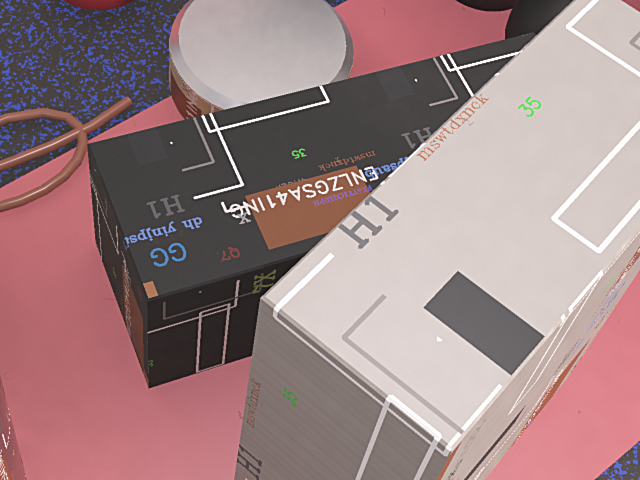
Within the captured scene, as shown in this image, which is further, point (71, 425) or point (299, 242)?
point (71, 425)

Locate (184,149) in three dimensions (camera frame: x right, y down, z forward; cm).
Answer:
(-5.2, -3.5, 45.8)

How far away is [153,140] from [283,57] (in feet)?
0.34

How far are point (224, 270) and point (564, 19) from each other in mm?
154

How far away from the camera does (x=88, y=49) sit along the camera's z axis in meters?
0.58

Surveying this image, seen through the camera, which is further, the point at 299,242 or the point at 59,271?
the point at 59,271

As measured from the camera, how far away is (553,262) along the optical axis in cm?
30.5

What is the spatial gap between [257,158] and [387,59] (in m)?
0.16

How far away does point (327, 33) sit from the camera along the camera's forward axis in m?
0.55

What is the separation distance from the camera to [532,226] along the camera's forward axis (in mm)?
310

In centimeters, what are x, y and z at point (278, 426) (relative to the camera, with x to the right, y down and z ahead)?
(-1.2, 5.3, 33.6)

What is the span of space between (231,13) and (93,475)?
22.1 cm

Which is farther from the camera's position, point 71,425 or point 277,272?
point 71,425

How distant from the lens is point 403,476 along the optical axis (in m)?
0.30

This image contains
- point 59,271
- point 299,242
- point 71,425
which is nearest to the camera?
point 299,242

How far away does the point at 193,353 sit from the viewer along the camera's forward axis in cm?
47.1

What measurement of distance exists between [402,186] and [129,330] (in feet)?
0.69

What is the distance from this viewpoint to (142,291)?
0.42 m

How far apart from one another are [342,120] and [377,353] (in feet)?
0.67

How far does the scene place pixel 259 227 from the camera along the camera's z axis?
17.43 inches

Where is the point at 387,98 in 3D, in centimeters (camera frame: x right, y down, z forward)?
(2.7, -5.8, 48.3)

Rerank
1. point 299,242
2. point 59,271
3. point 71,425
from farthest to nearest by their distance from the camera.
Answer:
point 59,271
point 71,425
point 299,242

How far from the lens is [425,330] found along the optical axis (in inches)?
11.41
